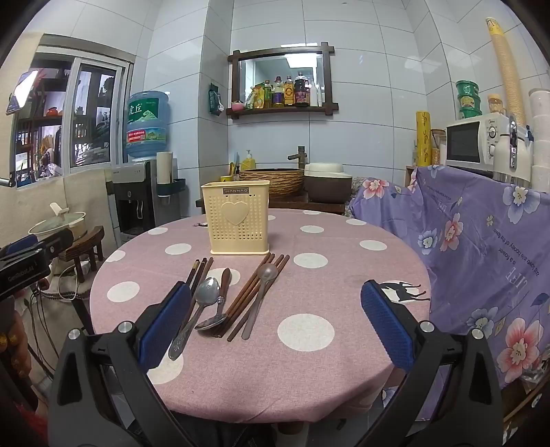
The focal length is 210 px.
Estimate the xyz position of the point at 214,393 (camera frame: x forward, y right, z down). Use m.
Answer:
(0.148, -0.059, 0.166)

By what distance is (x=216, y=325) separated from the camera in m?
0.23

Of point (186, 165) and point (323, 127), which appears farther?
point (323, 127)

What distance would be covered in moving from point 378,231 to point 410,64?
143.0cm

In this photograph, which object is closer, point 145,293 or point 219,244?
point 145,293

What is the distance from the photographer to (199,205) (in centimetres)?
111.6

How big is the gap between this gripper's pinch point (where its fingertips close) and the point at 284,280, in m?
0.24

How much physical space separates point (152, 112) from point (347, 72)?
4.164 ft

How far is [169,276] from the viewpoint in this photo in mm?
360

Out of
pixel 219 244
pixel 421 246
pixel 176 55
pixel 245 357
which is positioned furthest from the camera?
pixel 176 55

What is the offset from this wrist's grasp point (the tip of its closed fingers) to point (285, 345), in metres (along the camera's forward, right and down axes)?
(0.087, 0.010, 0.108)

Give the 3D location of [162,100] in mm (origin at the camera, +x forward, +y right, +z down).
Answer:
(930, -643, -687)

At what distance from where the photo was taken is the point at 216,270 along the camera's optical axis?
1.285ft

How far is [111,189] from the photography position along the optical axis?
0.96 meters

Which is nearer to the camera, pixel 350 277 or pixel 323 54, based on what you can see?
pixel 350 277

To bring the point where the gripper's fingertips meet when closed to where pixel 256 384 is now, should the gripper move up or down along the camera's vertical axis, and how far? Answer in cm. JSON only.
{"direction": "down", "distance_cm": 12.4}

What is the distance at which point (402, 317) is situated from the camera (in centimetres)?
6.9

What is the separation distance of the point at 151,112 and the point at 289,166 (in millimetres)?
960

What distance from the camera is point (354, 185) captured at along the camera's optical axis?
1.08m

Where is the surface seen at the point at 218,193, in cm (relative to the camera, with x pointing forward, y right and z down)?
(41.7, -11.6, -5.8)

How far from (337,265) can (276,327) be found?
204 millimetres

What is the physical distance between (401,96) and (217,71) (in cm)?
129.0

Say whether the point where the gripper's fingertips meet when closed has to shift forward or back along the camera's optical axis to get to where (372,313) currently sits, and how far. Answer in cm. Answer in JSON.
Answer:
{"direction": "back", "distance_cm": 3.9}

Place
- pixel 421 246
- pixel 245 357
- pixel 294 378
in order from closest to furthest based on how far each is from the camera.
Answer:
pixel 294 378
pixel 245 357
pixel 421 246

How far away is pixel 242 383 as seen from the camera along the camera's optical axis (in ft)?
0.54

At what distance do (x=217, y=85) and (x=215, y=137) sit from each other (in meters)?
0.38

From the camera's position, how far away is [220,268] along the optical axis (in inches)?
15.78
